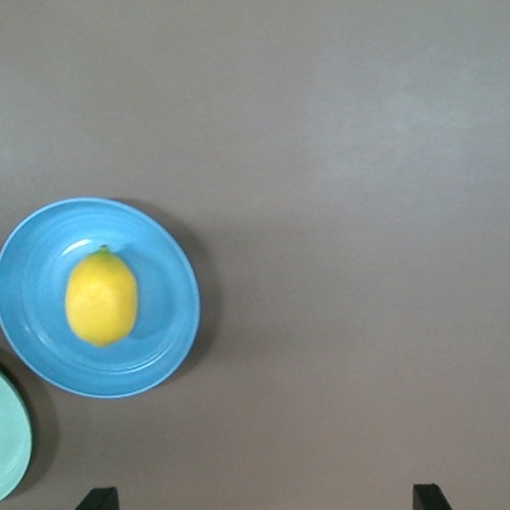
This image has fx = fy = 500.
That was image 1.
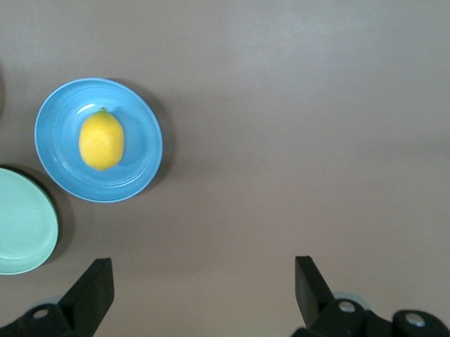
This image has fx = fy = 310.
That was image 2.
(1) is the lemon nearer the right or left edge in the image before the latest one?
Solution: left
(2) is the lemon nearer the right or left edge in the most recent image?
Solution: left
